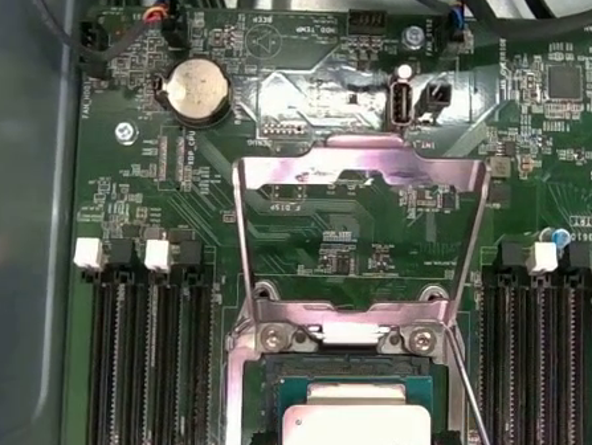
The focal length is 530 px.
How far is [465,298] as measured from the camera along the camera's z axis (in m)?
0.168

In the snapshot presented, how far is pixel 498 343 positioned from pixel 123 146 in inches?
5.46

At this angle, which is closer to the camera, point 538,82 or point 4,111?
point 4,111

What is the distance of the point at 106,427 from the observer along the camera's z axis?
0.549 feet

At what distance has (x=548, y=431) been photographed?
161mm

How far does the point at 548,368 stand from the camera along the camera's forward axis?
16.2 centimetres

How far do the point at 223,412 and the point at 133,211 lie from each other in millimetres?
71

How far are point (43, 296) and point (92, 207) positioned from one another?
32 mm

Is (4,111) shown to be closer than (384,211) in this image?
Yes

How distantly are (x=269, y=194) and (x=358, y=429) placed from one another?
78 millimetres

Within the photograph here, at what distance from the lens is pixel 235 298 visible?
0.171 m

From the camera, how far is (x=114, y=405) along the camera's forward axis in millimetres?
168

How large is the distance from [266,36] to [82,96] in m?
0.065

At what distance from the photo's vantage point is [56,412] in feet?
0.552

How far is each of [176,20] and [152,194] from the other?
55 millimetres

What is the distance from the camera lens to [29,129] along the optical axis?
155 mm

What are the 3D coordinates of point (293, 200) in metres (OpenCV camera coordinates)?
(-0.001, -0.007, 0.174)

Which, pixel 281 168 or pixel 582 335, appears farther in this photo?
pixel 582 335

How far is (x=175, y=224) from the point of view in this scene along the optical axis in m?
0.175

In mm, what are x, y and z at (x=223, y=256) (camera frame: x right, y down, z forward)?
(-24, 11, 173)

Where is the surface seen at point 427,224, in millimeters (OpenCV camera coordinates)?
(43, 1, 172)
